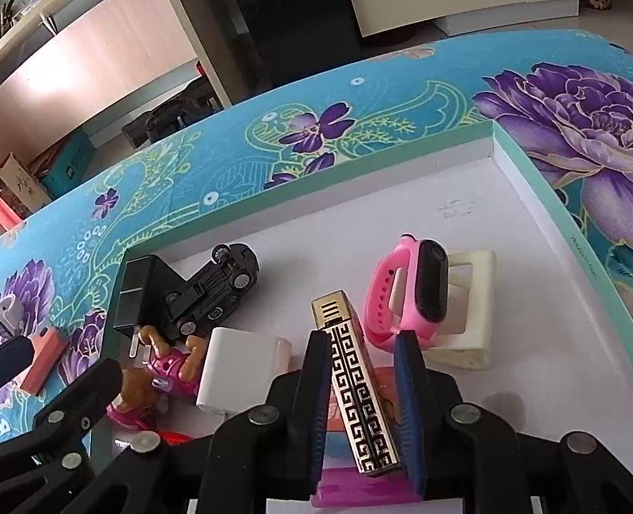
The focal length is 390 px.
(1) What is the distance between the spot at x=226, y=224 and the spot at x=624, y=73, measured point to point, in centimetres?
Solution: 38.5 centimetres
(2) How far into the scene is the gold patterned lighter at x=357, y=397, counting from the camera, in centimetres?
Solution: 14.0 centimetres
(3) Distance, the spot at x=461, y=14 to the gold patterned lighter at x=357, y=397, in centimetres?
Solution: 145.5 centimetres
(4) Given 100 centimetres, is the spot at x=129, y=77 nearer the camera than that? Yes or no?
Solution: no
(5) what depth is the spot at x=364, y=302 at
(Unit: centimetres)
Solution: 21.3 centimetres
(6) What's the camera's distance to the spot at x=624, y=73, in centimetres?
Solution: 24.4 centimetres
(7) Looking at this photo, what's the depth of the spot at x=39, y=191, in centimetres?
Solution: 129.6 centimetres
